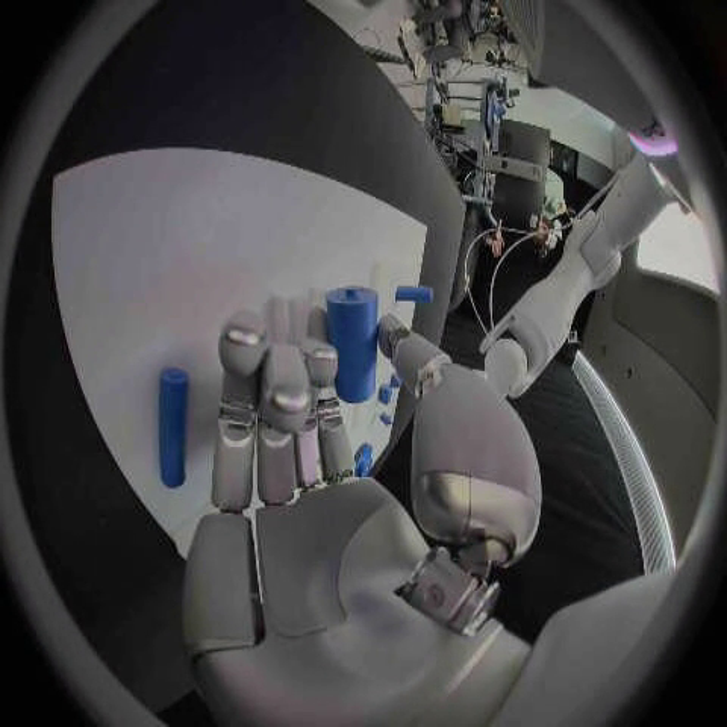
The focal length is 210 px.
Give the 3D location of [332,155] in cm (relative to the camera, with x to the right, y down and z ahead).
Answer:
(-2.0, -12.3, 12.2)

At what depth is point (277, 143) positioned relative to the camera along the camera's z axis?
0.291ft

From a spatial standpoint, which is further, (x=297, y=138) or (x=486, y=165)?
(x=486, y=165)

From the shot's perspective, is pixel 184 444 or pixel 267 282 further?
pixel 267 282

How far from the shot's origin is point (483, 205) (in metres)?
0.857

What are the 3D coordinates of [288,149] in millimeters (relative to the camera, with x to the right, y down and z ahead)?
(-44, -104, 95)

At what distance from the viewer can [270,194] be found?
9.7 centimetres

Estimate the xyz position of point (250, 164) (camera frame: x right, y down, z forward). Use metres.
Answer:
(-0.058, -0.085, 0.081)

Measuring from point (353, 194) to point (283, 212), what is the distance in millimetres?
71

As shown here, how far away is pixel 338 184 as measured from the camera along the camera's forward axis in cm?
13.5

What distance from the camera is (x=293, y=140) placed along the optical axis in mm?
95

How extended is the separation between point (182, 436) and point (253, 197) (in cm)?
10.7

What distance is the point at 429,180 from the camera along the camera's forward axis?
26.7cm

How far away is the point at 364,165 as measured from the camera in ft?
0.494

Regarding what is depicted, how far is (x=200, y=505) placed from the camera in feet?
0.351

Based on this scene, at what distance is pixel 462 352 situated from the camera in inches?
65.09

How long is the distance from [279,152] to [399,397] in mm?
401

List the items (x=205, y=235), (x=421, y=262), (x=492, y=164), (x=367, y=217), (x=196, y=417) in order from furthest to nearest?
(x=492, y=164) → (x=421, y=262) → (x=367, y=217) → (x=196, y=417) → (x=205, y=235)

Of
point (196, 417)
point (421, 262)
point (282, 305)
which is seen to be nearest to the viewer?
point (196, 417)

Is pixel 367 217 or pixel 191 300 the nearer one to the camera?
pixel 191 300

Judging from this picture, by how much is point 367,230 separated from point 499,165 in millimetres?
1220

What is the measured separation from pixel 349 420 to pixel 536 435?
147.1cm

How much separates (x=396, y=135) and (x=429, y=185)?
0.419 ft
